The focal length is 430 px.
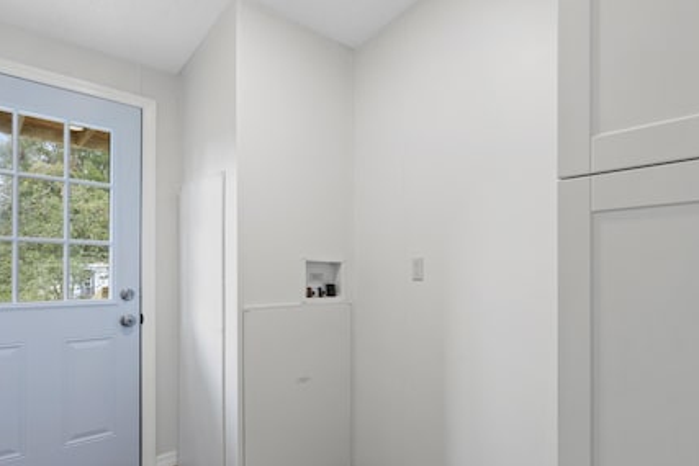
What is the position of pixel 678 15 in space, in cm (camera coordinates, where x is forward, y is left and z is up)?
(77, -63, 41)

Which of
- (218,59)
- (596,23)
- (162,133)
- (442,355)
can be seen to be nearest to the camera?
(596,23)

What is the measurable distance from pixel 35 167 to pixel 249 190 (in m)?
1.15

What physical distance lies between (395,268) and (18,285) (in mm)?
1864

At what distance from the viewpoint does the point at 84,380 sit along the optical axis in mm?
2519

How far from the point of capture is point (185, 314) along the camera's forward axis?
8.89 feet

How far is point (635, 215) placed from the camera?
80 cm

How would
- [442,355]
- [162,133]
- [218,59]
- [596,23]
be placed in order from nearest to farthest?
[596,23], [442,355], [218,59], [162,133]

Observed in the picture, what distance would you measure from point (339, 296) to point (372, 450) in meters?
0.87

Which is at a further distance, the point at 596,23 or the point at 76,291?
the point at 76,291

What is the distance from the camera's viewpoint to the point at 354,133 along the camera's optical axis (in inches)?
102

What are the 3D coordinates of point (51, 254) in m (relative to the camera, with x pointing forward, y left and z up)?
(2.52, 1.51, -0.13)

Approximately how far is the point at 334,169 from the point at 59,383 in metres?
1.82

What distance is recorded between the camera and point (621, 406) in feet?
2.57

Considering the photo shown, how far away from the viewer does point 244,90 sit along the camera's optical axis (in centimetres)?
223

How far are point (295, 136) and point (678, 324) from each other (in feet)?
6.51

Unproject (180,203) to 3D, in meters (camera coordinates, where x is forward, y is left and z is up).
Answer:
(2.86, 0.99, 0.16)

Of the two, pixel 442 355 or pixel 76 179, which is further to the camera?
pixel 76 179

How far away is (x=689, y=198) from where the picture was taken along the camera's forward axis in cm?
72

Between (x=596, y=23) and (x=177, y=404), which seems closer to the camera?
(x=596, y=23)

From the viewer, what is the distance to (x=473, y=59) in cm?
189

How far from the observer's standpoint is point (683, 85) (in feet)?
2.47

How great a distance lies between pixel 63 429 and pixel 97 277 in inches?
31.8
